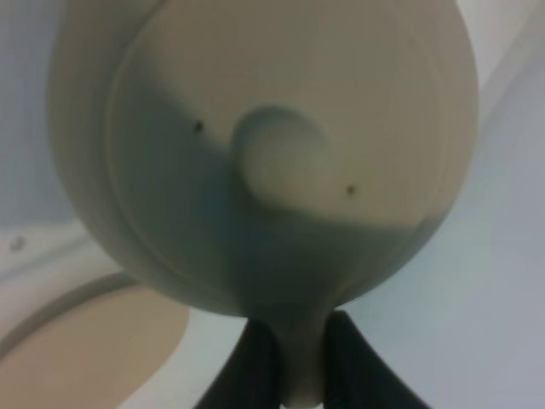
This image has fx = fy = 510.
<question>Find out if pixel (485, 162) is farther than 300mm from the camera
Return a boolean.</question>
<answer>True</answer>
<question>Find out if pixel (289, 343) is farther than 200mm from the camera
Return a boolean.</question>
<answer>False</answer>
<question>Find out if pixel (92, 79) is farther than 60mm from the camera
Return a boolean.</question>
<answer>True</answer>
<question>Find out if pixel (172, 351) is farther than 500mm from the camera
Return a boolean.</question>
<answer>False</answer>
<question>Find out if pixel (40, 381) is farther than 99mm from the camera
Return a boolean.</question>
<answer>True</answer>
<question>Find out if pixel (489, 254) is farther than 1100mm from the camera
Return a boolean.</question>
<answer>False</answer>
